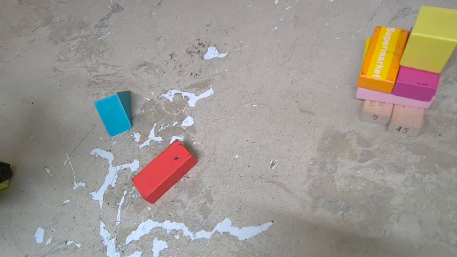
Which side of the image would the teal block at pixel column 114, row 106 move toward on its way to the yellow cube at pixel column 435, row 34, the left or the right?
right
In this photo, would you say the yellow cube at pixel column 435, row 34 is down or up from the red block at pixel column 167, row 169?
up
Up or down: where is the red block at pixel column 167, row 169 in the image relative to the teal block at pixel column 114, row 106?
down
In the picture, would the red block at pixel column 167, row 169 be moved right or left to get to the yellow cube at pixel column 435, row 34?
right
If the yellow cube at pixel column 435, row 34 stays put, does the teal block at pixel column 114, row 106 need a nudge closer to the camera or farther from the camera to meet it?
closer
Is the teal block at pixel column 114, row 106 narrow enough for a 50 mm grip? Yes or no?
Yes.
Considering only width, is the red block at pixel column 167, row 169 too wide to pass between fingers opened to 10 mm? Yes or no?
Yes.
